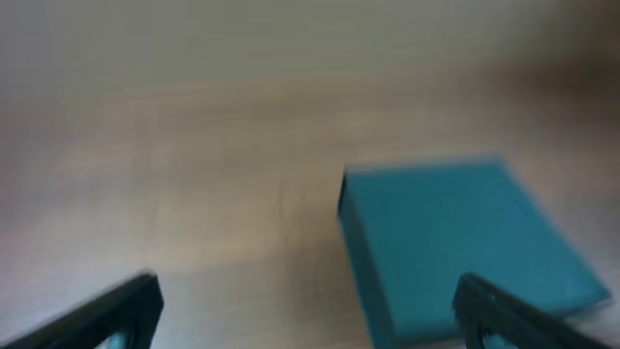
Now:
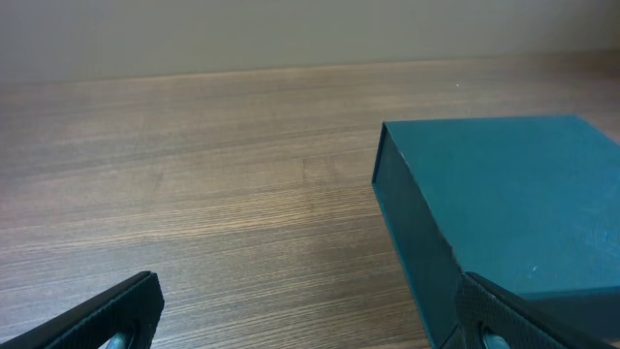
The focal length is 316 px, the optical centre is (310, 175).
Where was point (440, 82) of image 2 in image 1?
[408, 104]
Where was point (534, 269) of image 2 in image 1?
[440, 312]
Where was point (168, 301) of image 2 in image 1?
[166, 322]
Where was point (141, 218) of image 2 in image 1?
[139, 247]
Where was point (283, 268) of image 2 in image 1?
[260, 293]
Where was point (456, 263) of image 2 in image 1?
[385, 307]
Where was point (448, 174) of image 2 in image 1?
[391, 225]
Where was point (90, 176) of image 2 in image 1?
[90, 204]
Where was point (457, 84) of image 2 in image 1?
[423, 107]
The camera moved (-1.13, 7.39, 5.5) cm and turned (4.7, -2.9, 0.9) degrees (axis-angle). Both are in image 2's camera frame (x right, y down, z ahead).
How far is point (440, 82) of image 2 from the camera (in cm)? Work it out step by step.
In image 1: (408, 104)
Lens distortion: small
Corrected for the turn = (408, 104) rotated by (-4.7, 2.9, -0.9) degrees = (423, 128)
Shift in y = 128 − 82 = 46 px
Pixels from centre = 128 − 175 = -47 px
Depth = (focal length × move down − pixels from centre × move ahead) ÷ shift = (316 × 7.39 − (-47) × 5.5) ÷ 46 = (2335.24 − (-258.5)) ÷ 46 = 2593.74 ÷ 46 = 56.4 cm
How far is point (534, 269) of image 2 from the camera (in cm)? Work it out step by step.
In image 1: (440, 312)
Lens distortion: small
Corrected for the turn = (440, 312) rotated by (-4.7, 2.9, -0.9) degrees = (467, 345)
Shift in y = 345 − 269 = 76 px
Pixels from centre = 345 − 175 = 170 px
Depth = (focal length × move down − pixels from centre × move ahead) ÷ shift = (316 × 7.39 − 170 × 5.5) ÷ 76 = (2335.24 − 935) ÷ 76 = 1400.24 ÷ 76 = 18.4 cm
